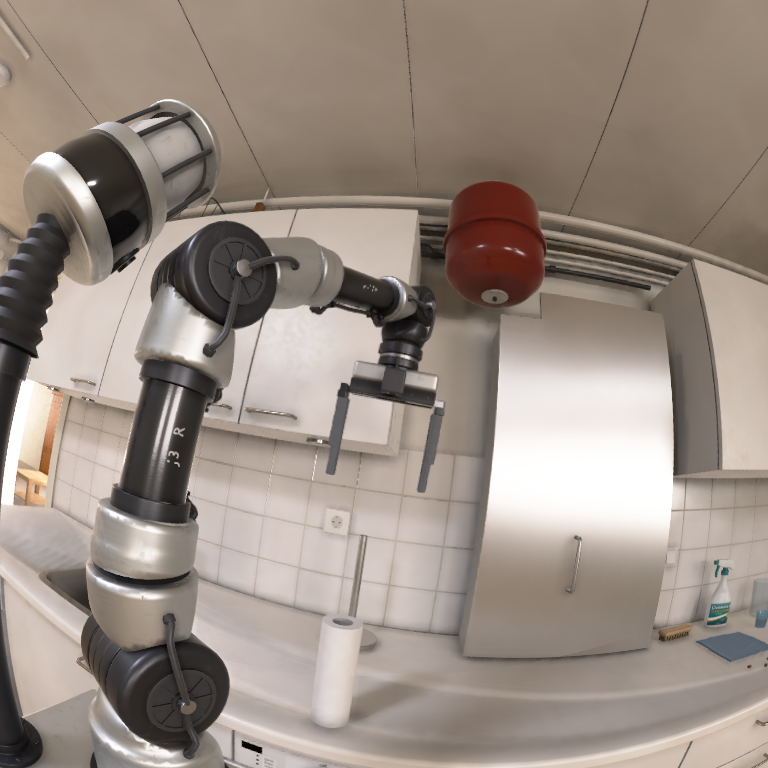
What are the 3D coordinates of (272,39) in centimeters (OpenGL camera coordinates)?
(-32.2, 99.6, -71.2)

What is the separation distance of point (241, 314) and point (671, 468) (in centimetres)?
125.2

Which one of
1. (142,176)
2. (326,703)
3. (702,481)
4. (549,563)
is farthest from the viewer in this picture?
(702,481)

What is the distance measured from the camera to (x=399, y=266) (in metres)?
1.019

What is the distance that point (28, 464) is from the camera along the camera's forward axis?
5533mm

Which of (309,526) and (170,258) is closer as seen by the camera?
(170,258)

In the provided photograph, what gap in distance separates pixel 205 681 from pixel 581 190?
1.607 m

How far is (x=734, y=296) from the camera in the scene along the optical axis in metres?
0.879

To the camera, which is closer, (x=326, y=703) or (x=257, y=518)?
(x=326, y=703)

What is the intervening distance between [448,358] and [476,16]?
1.102 metres

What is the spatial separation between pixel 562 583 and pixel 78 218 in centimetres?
122.9

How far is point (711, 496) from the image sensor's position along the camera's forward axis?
101.6cm

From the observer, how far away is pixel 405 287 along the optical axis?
20.65 inches

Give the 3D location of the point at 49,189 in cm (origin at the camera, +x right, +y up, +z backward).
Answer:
(-27.8, 16.2, -18.8)

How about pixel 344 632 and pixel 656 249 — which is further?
pixel 656 249

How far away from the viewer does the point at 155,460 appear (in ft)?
0.778

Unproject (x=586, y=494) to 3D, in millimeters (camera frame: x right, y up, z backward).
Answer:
(588, -321, -937)

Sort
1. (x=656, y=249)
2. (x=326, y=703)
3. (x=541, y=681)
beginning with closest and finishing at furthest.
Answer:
(x=326, y=703) → (x=541, y=681) → (x=656, y=249)

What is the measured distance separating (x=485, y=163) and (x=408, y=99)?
0.368 meters

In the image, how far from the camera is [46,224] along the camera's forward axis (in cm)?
20.9

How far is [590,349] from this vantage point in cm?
105.4

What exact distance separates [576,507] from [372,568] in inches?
26.27

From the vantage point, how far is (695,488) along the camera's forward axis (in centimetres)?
103.7
